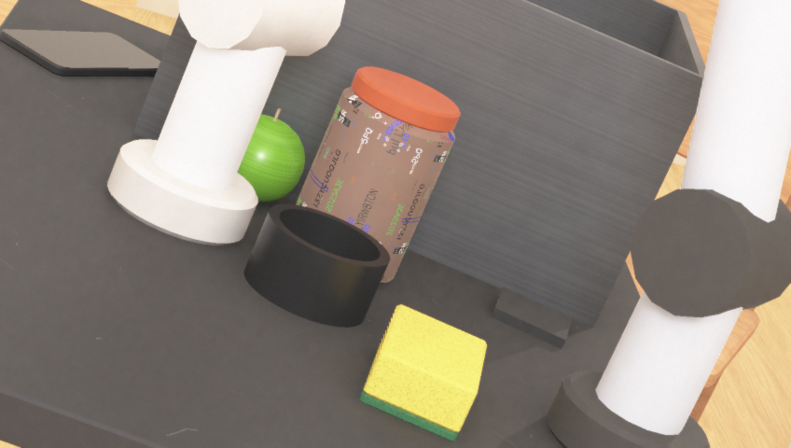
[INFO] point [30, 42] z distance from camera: 169 cm
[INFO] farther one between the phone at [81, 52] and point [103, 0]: point [103, 0]
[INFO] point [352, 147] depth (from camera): 145 cm
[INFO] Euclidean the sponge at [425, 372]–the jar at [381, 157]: 23 cm
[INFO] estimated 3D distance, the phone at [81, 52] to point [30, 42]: 5 cm
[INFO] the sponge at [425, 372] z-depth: 127 cm
